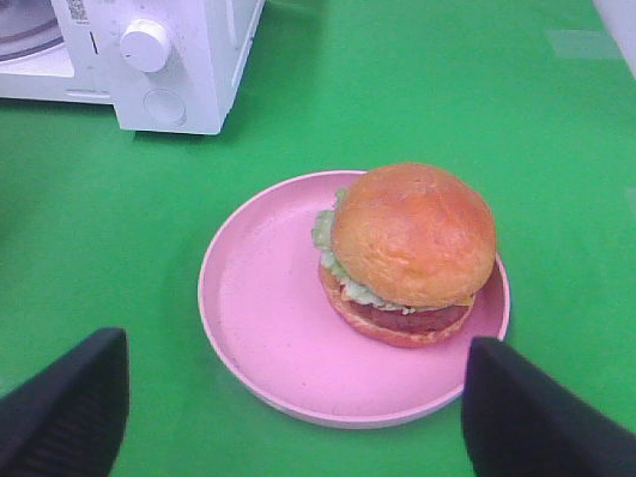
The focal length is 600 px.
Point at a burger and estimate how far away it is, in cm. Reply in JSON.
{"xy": [406, 239], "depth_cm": 34.7}
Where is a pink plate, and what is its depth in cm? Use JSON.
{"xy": [276, 332], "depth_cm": 41.2}
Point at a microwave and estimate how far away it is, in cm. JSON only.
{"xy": [140, 32], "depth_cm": 44.3}
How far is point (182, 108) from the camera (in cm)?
50.8
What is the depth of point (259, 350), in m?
0.402
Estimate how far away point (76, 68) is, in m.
0.487
